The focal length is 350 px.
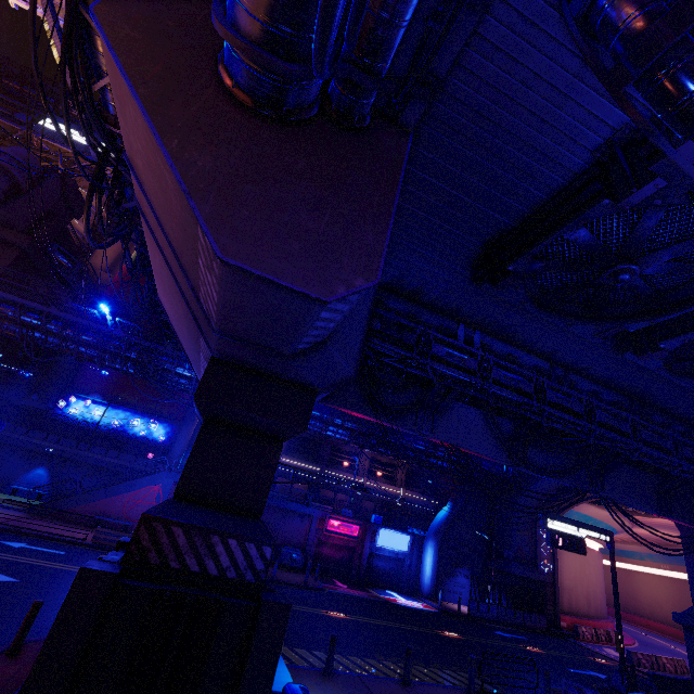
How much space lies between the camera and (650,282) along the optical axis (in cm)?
960

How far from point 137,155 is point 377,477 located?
128 feet

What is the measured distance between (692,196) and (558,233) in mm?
2248

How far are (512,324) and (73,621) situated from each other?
14.8 metres

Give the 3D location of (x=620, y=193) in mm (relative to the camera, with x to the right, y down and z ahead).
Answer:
(5681, -3183, 7199)

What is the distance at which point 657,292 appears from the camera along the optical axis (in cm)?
992

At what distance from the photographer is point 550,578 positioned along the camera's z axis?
31.2 m

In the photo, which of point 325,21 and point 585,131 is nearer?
point 325,21

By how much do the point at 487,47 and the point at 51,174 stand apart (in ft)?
130

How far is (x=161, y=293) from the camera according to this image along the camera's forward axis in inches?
518

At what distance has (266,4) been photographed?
192 inches

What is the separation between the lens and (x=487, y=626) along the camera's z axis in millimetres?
25875

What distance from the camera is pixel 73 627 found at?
589 centimetres

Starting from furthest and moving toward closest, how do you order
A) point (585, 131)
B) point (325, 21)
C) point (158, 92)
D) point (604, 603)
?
point (604, 603) > point (585, 131) > point (158, 92) > point (325, 21)

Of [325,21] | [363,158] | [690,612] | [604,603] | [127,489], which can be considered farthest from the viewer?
[604,603]

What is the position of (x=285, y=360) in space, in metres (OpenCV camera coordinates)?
(-1.43, 0.32, 8.10)

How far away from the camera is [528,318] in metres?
13.2

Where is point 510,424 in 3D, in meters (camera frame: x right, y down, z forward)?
(7.83, 3.72, 16.64)

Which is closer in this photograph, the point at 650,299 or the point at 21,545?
the point at 650,299

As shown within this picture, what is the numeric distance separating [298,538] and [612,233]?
30.7m

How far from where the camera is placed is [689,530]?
831 inches

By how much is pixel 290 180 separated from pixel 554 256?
7628 millimetres
